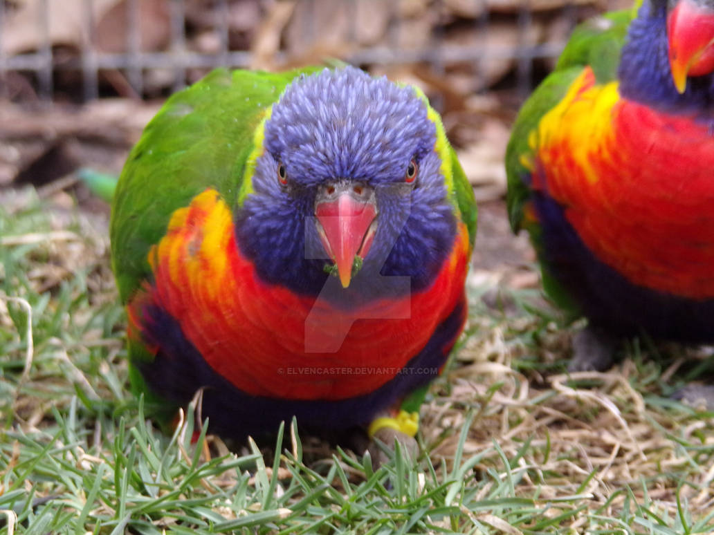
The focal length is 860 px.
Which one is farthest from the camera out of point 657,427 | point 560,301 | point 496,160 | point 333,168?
point 496,160

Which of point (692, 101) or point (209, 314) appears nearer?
point (209, 314)

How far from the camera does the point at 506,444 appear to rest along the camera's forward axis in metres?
2.60

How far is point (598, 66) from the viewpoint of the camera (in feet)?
9.53

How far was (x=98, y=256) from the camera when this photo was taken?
3.58m

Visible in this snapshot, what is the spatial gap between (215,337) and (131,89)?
4.22 meters

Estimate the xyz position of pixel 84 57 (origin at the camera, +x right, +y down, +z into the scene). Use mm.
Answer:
(-1832, -1417, 5801)

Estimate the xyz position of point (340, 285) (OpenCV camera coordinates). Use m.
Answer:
(-0.04, 0.04, 2.02)

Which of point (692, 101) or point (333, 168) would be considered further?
point (692, 101)

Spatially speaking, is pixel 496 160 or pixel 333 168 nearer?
pixel 333 168

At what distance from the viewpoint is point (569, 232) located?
9.54ft

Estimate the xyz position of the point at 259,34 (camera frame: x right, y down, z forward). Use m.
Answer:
(-0.67, -1.60, 5.89)

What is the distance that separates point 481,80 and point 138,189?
3.98 meters

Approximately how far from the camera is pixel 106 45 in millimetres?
5902

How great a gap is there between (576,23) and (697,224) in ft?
12.7

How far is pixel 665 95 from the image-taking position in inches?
101

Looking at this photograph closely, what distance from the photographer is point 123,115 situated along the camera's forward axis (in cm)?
562

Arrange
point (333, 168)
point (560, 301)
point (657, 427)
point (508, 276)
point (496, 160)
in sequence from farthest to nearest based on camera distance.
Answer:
point (496, 160), point (508, 276), point (560, 301), point (657, 427), point (333, 168)

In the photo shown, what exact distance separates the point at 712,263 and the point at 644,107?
525mm

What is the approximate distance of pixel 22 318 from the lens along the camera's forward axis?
2.94 meters

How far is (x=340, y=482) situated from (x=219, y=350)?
55 centimetres

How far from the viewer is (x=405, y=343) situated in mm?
2213

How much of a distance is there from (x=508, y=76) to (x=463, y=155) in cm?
128
